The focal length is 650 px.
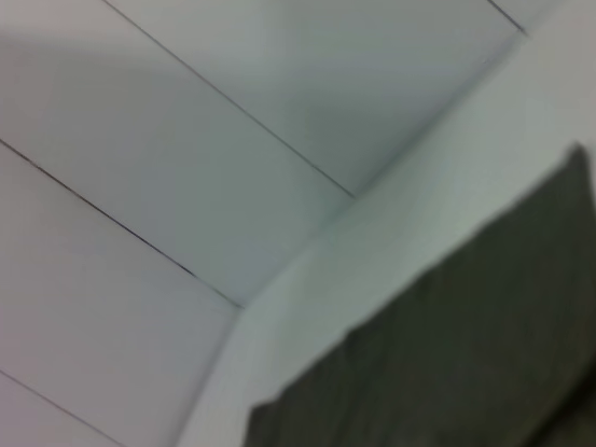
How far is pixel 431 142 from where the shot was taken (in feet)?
3.299

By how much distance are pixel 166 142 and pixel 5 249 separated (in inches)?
12.82

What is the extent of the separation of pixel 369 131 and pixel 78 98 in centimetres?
49.8

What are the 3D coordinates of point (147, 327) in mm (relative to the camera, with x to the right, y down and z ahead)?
(-274, 190, 1202)

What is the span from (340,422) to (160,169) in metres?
0.676

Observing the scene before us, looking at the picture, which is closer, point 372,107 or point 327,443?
point 327,443

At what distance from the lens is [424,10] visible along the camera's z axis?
3.093ft

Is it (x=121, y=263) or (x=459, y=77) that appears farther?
(x=121, y=263)

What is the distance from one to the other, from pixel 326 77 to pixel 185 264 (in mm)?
479

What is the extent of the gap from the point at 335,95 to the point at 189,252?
17.13 inches

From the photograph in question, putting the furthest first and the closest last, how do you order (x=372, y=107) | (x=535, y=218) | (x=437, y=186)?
(x=372, y=107) > (x=437, y=186) > (x=535, y=218)

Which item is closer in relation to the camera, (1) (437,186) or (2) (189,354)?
(1) (437,186)

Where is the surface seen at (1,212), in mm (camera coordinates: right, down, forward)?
(-515, -19, 1166)

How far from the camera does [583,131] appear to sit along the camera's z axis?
604 millimetres

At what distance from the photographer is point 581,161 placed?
56.8 cm

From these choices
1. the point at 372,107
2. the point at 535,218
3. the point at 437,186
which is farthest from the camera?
the point at 372,107

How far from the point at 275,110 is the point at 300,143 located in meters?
0.070

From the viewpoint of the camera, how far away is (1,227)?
45.41 inches

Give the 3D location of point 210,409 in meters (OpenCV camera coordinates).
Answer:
(-0.143, 0.306, 1.081)

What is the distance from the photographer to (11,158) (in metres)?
1.224

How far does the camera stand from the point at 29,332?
1.092 meters

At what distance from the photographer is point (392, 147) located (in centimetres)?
107.1

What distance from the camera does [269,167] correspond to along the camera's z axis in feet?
3.724
